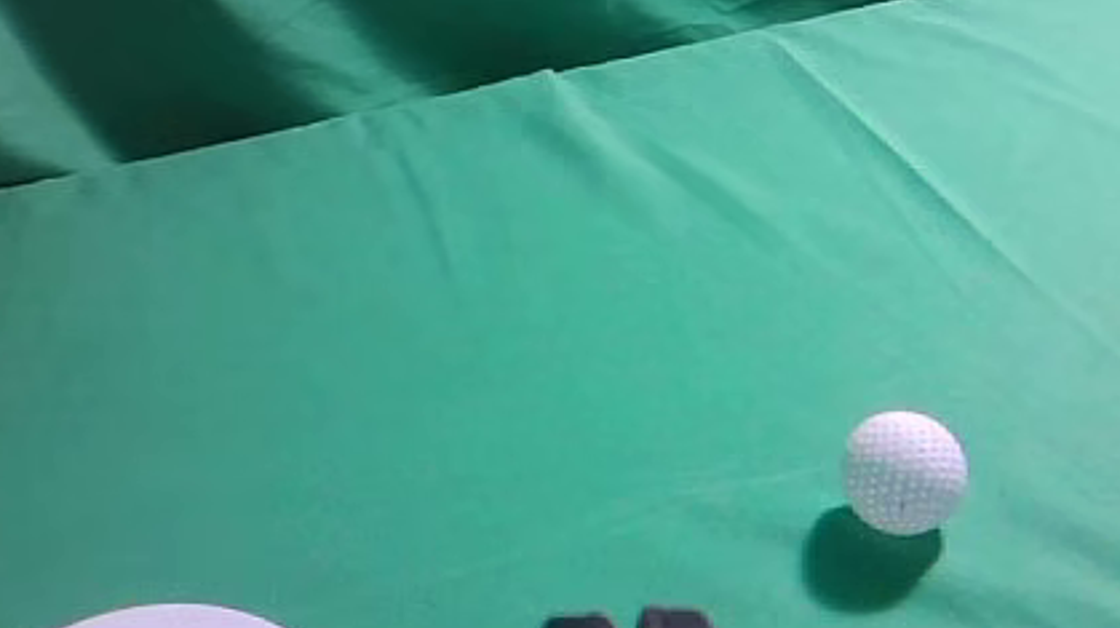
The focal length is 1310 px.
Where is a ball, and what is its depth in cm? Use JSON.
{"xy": [907, 466], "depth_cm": 41.1}
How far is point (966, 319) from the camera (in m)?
0.527
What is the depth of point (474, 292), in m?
0.577
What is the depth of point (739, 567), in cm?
43.0
